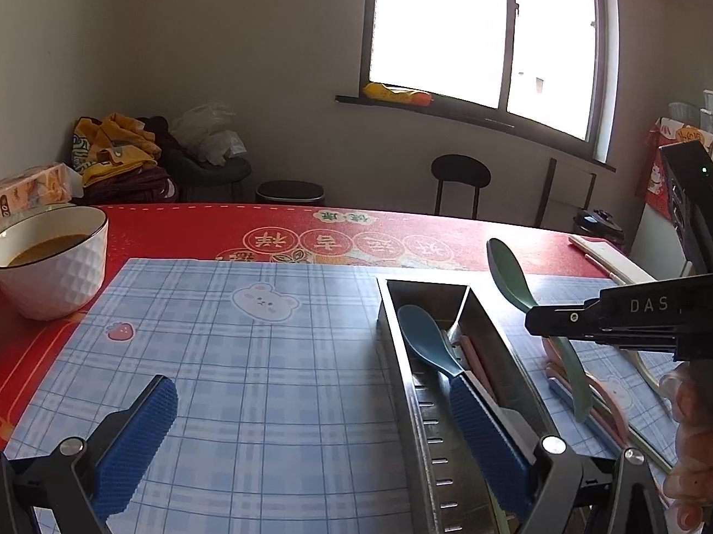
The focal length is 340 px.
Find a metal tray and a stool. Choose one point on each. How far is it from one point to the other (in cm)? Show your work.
Metal tray: pixel (457, 523), depth ~ 13.9 cm
Stool: pixel (278, 190), depth ~ 110.6 cm
Offset in the image plane ~ 47.5 cm
Depth offset = 110.6 - 13.9 = 96.7 cm
Total distance = sqrt(offset in the image plane**2 + depth offset**2) = sqrt(47.5**2 + 96.7**2) = 107.7 cm
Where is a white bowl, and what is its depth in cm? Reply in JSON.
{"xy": [53, 286], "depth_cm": 23.3}
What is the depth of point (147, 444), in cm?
8.2
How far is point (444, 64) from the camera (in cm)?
114.5
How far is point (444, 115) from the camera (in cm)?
112.1
